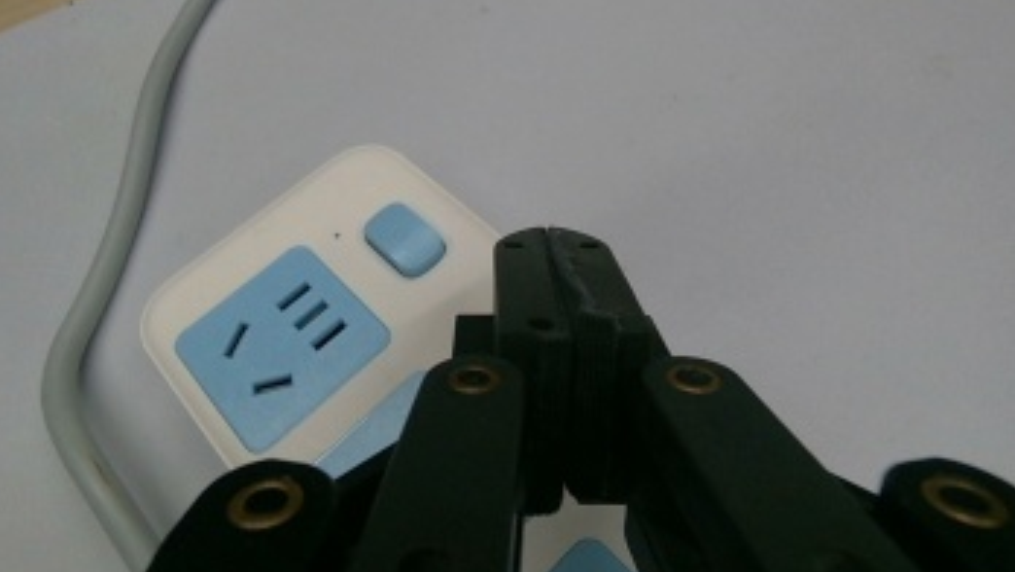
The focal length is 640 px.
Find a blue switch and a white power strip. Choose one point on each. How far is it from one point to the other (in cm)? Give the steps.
Blue switch: at (403, 237), depth ≈ 13.5 cm
White power strip: at (307, 322), depth ≈ 12.9 cm
Gap in the image plane ≈ 2.6 cm
Depth gap = 13.5 - 12.9 = 0.6 cm
Distance = √(gap in the image plane² + depth gap²) = √(2.6² + 0.6²) = 2.7 cm
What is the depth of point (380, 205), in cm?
14.3
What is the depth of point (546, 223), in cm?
17.0
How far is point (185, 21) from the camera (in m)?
0.22
